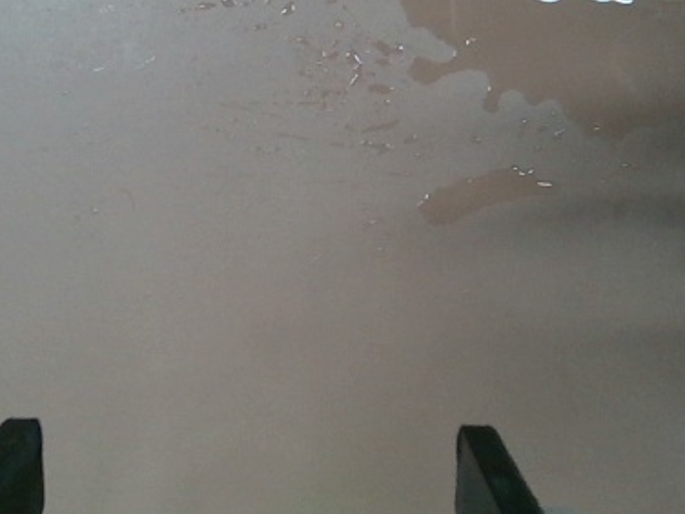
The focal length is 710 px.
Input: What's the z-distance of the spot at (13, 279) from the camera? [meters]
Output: 0.620 meters
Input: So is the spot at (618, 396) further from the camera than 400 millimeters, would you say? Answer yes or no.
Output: Yes
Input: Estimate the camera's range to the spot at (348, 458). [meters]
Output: 0.698 meters
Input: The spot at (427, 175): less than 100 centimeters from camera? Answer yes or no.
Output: Yes
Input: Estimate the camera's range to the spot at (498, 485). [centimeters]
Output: 12.9 centimeters
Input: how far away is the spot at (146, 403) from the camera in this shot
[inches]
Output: 26.2 inches
